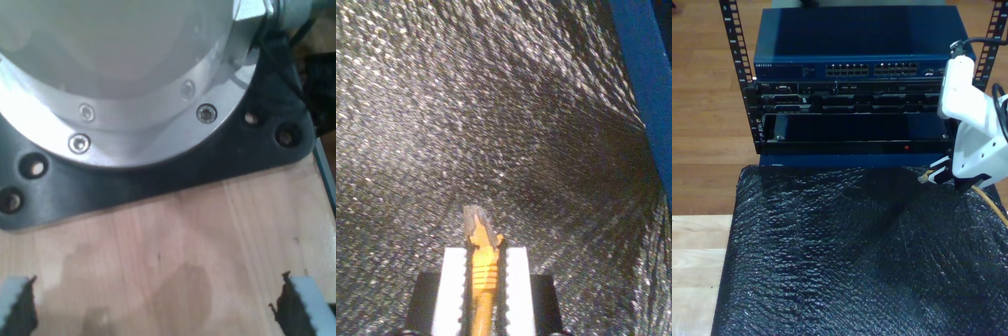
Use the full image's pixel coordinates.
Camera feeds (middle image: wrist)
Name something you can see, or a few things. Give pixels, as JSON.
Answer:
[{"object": "cable", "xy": [483, 270]}]

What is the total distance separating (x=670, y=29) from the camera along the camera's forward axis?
18.23 inches

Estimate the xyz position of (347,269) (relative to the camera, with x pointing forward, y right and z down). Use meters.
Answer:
(0.327, -0.121, 0.078)

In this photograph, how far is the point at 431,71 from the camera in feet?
1.21

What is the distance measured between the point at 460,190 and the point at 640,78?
0.774 feet

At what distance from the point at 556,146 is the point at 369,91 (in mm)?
169

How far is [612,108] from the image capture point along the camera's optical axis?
1.333 ft

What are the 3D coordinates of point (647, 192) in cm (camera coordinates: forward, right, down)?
(39.7, 13.1, 2.2)

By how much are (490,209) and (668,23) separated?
28.6 centimetres

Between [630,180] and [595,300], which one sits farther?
[630,180]

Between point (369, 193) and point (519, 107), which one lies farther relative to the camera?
point (519, 107)

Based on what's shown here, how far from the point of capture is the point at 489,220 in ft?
1.18

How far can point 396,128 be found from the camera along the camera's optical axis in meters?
0.35

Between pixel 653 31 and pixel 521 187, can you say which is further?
pixel 653 31

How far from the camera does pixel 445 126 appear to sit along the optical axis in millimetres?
364

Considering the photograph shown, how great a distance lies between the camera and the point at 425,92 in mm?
364

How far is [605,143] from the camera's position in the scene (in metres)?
0.40

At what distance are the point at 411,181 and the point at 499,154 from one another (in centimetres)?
7.9
